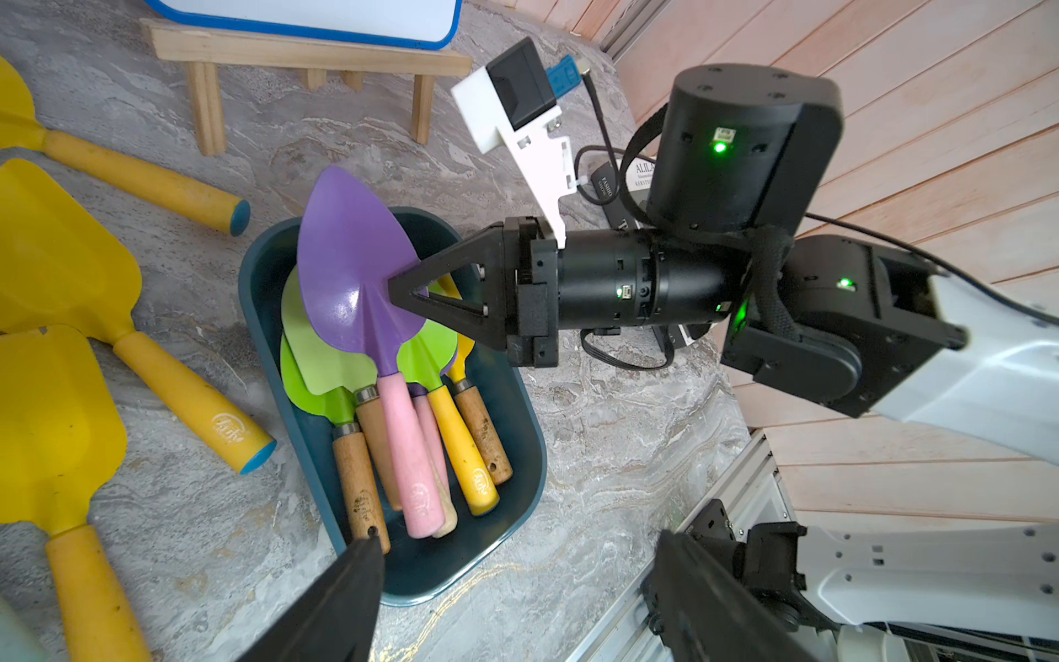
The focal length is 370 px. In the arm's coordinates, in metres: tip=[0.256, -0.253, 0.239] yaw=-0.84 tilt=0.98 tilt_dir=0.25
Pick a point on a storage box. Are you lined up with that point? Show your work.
Storage box: at (453, 565)
Spot straight below the gripper: (353, 510)
Gap right in the picture ≈ 0.062 m
Gap up in the picture ≈ -0.033 m
Picture right, in the arm's axes = (cos(yaw), sin(yaw)) = (cos(-0.84), sin(-0.84)) = (0.667, -0.745)
Picture up, in the arm's axes = (-sin(yaw), cos(yaw)) = (0.745, 0.667)
Move = gap right · picture right + gap up · picture up = 0.062 · (0.667, -0.745) + (-0.033) · (0.745, 0.667) = (0.017, -0.068) m
Target = tip + move = (0.256, -0.253) + (0.017, -0.068) = (0.273, -0.321) m
Distance to move = √(0.017² + (-0.068)²) = 0.070 m
Lined up (within 0.02 m)? 0.070 ≥ 0.02, so no
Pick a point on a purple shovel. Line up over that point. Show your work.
Purple shovel: at (350, 259)
Spot straight below the gripper: (353, 510)
Gap right in the picture ≈ -0.037 m
Gap up in the picture ≈ 0.122 m
Picture right, in the arm's axes = (cos(yaw), sin(yaw)) = (cos(-0.84), sin(-0.84)) = (0.667, -0.745)
Picture up, in the arm's axes = (-sin(yaw), cos(yaw)) = (0.745, 0.667)
Move = gap right · picture right + gap up · picture up = -0.037 · (0.667, -0.745) + 0.122 · (0.745, 0.667) = (0.066, 0.109) m
Target = tip + move = (0.256, -0.253) + (0.066, 0.109) = (0.322, -0.144) m
Distance to move = √(0.066² + 0.109²) = 0.127 m
Lined up to begin with (within 0.02 m)? 0.127 ≥ 0.02, so no
